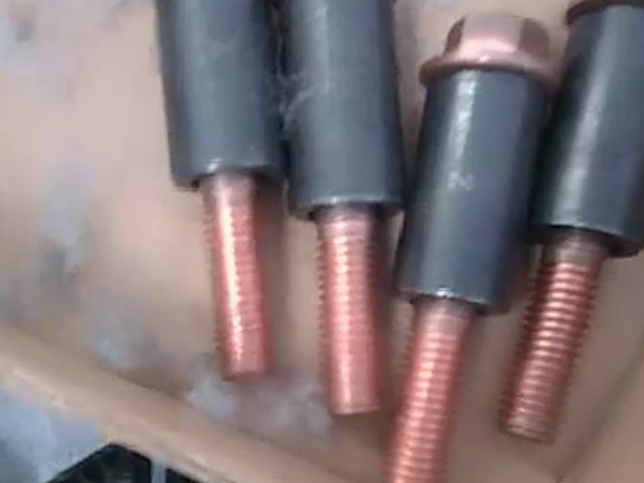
<question>Is the dark cylindrical metal sleeve at (466,229) too wide for a 4 centimeters grip? (yes/no)</question>
<answer>no</answer>
<question>Compared to the copper bolt at (442,322), is the dark cylindrical metal sleeve at (466,229) down or up on screen?</question>
<answer>up</answer>
